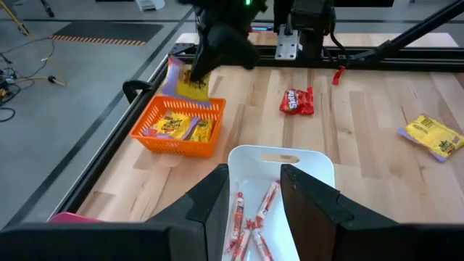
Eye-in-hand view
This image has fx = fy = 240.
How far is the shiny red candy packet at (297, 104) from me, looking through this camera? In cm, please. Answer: ~47.2 centimeters
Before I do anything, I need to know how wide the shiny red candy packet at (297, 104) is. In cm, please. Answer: ~6.2 centimeters
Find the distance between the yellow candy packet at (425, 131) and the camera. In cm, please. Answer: ~40.1 centimeters
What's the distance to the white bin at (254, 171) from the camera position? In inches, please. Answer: ~14.5 inches
